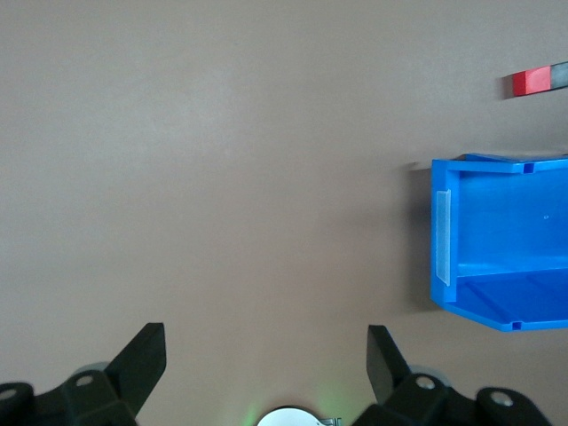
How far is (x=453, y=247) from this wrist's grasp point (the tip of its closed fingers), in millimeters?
457

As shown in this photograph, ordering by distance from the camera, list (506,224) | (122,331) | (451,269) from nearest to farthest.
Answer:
(451,269)
(506,224)
(122,331)

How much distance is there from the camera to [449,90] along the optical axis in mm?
558

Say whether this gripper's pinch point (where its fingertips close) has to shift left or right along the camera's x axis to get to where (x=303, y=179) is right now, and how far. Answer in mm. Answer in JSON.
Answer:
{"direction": "right", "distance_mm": 40}

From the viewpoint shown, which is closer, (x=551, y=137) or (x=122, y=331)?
(x=551, y=137)

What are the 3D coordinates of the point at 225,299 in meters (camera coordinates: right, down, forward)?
(-0.116, 0.157, 0.654)

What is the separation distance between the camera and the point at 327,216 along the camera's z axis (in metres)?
0.611

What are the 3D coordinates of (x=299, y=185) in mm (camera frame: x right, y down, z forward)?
(22, -54, 602)

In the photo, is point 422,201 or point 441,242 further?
point 422,201

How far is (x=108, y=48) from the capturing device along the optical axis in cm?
56.1

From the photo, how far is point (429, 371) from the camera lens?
0.666 metres

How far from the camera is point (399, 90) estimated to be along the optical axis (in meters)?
0.561

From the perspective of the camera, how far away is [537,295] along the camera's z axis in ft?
1.791

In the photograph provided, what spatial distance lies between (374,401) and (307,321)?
0.224 m

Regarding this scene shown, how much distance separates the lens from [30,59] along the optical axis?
56.9 centimetres

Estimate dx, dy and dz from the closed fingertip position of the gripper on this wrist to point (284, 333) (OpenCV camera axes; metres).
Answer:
(0.006, 0.163, 0.500)

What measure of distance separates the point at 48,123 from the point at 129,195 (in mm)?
181

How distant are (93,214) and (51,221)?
84 mm

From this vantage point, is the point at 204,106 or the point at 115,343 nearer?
the point at 204,106

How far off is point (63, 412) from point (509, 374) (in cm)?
78.9

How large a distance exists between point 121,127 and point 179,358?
45.3cm

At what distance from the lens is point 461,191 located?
0.586 m

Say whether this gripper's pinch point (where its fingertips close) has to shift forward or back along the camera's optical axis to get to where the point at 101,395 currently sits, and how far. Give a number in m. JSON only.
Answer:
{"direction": "back", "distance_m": 0.064}

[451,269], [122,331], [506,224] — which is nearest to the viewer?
[451,269]

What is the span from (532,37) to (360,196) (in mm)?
362

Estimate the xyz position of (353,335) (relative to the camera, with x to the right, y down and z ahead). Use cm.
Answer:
(12.8, 22.7, 65.8)

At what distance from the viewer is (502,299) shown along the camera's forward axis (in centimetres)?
54.7
